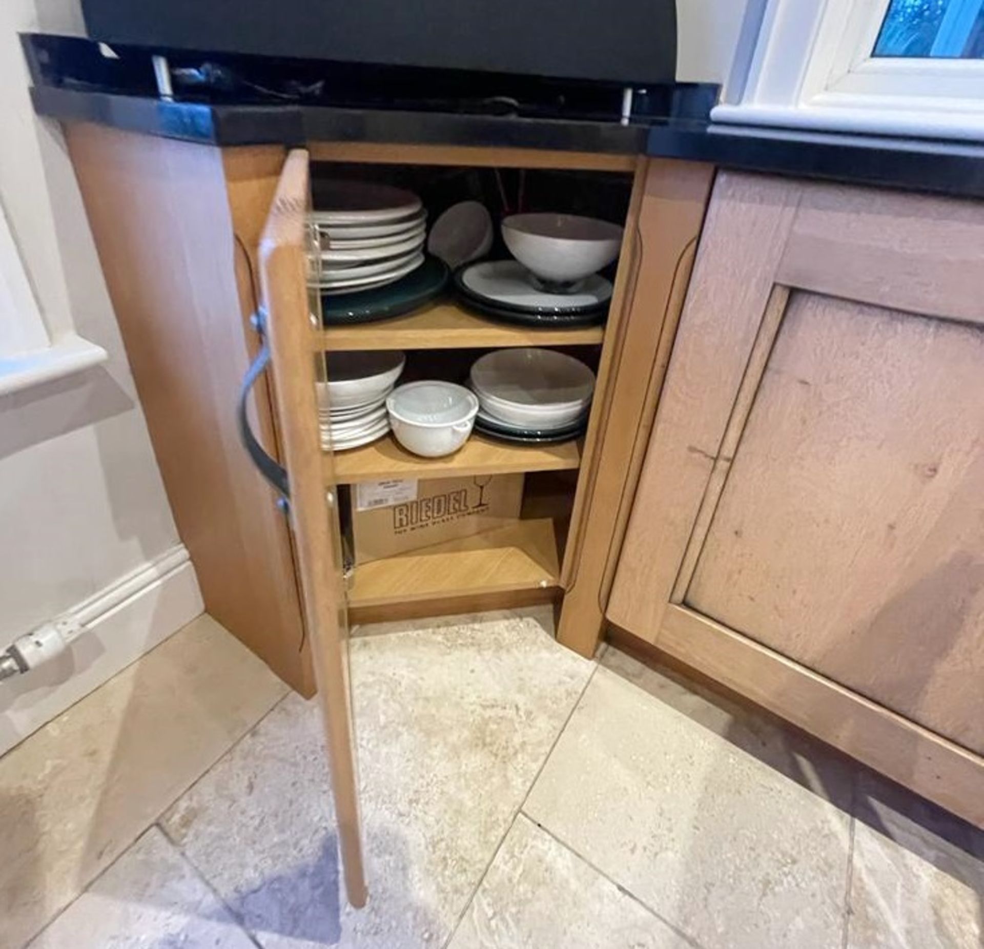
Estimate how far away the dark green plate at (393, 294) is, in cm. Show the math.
Opposite edges: (323, 321), (449, 271)
Physical span ≈ 18.0 cm
Span in pixels = √((449 - 323)² + (321 - 271)²) = 136 px
Focal length ≈ 610 px
Distance = focal length × physical span / span in pixels = 610 × 18.0 / 136 = 80.7 cm
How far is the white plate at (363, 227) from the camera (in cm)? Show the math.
Opposite edges: (316, 228), (426, 222)
Physical span ≈ 13.5 cm
Span in pixels = √((426 - 316)² + (228 - 222)²) = 110 px
Distance = focal length × physical span / span in pixels = 610 × 13.5 / 110 = 74.9 cm
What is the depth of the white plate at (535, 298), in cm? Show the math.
Opposite edges: (458, 275), (608, 300)
Physical span ≈ 23.3 cm
Span in pixels = √((608 - 458)² + (300 - 275)²) = 152 px
Distance = focal length × physical span / span in pixels = 610 × 23.3 / 152 = 93.5 cm
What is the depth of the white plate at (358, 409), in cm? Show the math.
Opposite edges: (322, 414), (386, 404)
Physical span ≈ 9.8 cm
Span in pixels = √((386 - 322)² + (414 - 404)²) = 65 px
Distance = focal length × physical span / span in pixels = 610 × 9.8 / 65 = 92.0 cm
